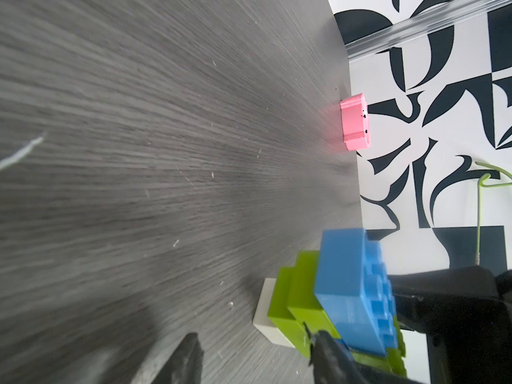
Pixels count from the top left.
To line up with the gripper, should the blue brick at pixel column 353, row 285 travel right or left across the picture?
left
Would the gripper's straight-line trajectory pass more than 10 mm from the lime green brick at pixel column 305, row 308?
yes
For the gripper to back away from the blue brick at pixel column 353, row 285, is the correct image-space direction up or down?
down
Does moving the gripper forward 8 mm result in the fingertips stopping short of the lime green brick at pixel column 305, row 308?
yes
